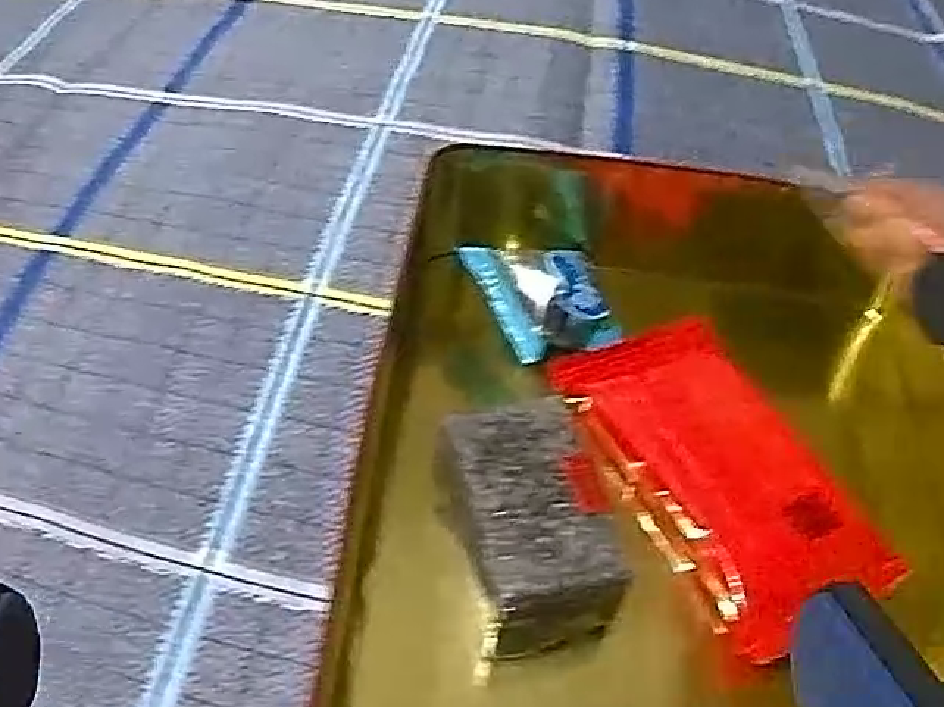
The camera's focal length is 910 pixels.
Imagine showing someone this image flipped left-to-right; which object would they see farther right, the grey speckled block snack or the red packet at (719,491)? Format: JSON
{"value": "the grey speckled block snack"}
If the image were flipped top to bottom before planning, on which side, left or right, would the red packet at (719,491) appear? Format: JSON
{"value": "right"}
